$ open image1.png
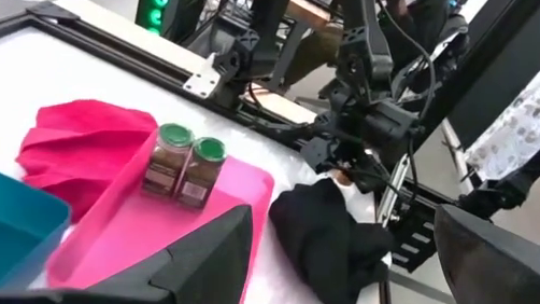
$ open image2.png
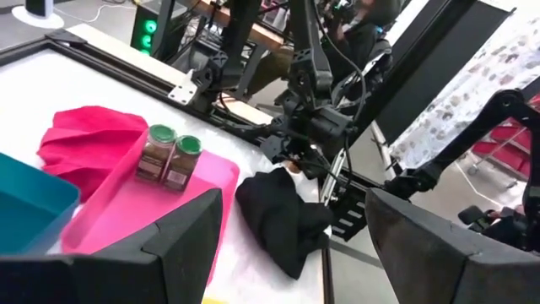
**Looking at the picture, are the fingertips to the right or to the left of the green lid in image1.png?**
right

